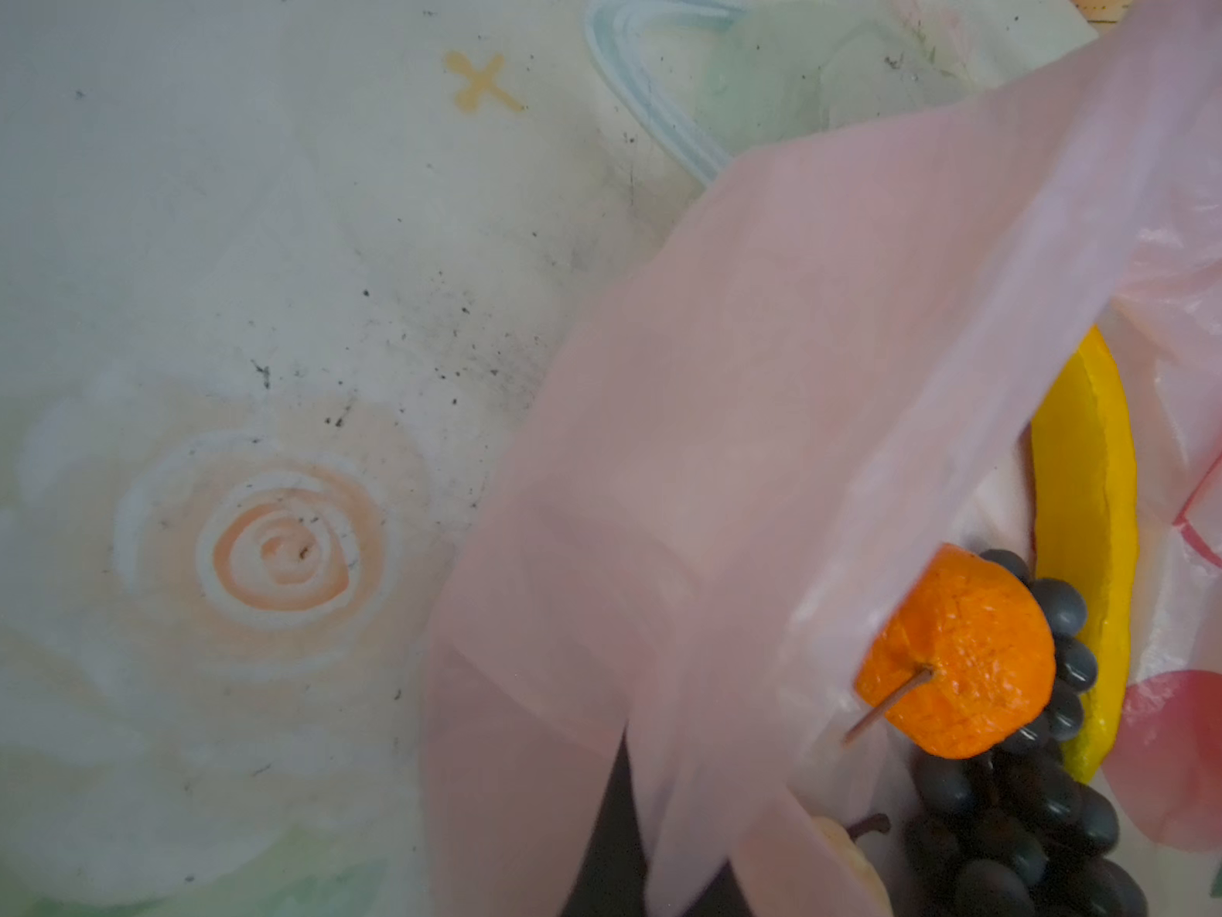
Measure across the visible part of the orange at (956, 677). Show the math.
Real size ≈ 5.0 cm
Edges: (912, 739), (1023, 585)
Apparent size = √((1023 - 912)² + (739 - 585)²) = 190 px
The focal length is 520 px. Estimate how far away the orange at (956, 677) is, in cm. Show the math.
Depth = focal length · real size / apparent size = 520 · 5.0 / 190 = 13.7 cm
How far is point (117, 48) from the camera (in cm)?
12.2
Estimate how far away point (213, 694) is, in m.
0.108
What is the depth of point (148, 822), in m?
0.101
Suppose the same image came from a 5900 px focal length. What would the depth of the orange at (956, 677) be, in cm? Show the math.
Depth = focal length · real size / apparent size = 5900 · 5.0 / 190 = 155.3 cm
